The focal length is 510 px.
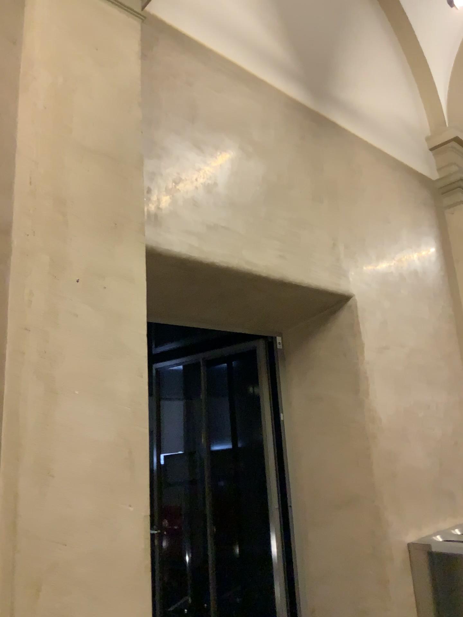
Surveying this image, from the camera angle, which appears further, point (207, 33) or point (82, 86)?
point (207, 33)

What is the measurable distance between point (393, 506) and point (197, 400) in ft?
5.73

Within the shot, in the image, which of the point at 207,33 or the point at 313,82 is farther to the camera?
the point at 313,82

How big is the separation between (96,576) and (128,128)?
1.95 m

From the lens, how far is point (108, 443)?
6.63ft

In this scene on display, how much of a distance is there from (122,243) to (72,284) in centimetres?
34

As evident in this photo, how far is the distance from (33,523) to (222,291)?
5.81 feet

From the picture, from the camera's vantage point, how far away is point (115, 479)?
201 centimetres

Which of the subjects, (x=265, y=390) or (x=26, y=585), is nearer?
(x=26, y=585)

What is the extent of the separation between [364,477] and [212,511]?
132 centimetres

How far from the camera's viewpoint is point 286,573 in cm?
358

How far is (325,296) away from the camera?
366 centimetres

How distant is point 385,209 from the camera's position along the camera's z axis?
4.48 metres

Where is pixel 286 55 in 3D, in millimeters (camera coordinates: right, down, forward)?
(440, -1921, 3982)

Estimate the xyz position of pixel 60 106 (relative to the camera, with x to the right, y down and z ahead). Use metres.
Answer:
(-0.74, -0.85, 2.22)

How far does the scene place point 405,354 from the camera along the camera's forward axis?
13.6ft

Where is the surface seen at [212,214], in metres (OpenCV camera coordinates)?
(-0.11, -0.51, 3.01)

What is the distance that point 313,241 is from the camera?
363 cm

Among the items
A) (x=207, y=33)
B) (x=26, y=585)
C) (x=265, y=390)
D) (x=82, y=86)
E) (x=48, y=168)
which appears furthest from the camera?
(x=265, y=390)

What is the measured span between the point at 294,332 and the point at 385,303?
2.64 ft

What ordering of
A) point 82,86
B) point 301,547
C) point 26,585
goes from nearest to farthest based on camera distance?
point 26,585 → point 82,86 → point 301,547

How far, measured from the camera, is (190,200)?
290 cm

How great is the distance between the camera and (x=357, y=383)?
3656mm
